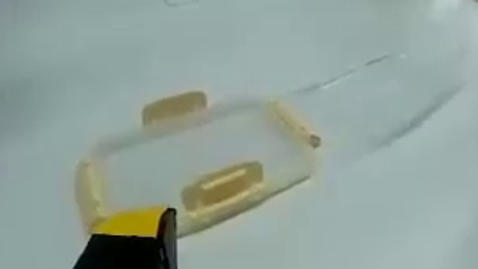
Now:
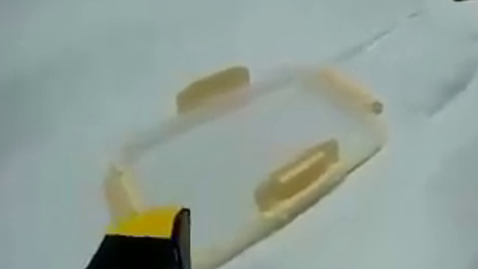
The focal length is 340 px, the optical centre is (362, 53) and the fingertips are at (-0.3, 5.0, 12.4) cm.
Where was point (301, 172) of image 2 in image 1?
[222, 183]
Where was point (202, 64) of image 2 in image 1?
[175, 86]
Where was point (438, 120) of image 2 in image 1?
[375, 158]
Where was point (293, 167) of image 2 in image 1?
[216, 178]
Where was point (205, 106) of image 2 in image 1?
[167, 121]
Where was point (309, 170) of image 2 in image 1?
[230, 183]
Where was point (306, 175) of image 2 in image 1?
[227, 187]
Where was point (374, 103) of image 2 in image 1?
[312, 136]
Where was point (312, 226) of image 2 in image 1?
[230, 232]
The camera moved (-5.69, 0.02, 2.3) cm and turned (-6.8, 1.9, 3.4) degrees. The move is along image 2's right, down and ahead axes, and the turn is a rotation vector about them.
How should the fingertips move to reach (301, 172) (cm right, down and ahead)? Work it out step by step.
Match in image 1: (222, 183)
Lens distortion: too large to triangulate
Depth: about 17.3 cm
Right of the camera: about -3.3 cm
Down from the camera: about 6.4 cm
From the fingertips = (right, down, depth) - fingertips = (-3.3, 6.4, 17.3) - (-0.3, 5.0, 12.4) = (-3.0, 1.4, 4.9) cm
If I closed now, would that point be between the fingertips? no
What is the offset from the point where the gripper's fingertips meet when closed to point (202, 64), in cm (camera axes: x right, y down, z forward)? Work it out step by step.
Match in image 1: (175, 86)
Lens distortion: too large to triangulate
Depth: about 28.6 cm
Right of the camera: about -14.7 cm
Down from the camera: about 1.0 cm
From the fingertips = (right, down, depth) - fingertips = (-14.7, 1.0, 28.6) - (-0.3, 5.0, 12.4) = (-14.4, -4.0, 16.2) cm
If I closed now, would that point be between the fingertips? no
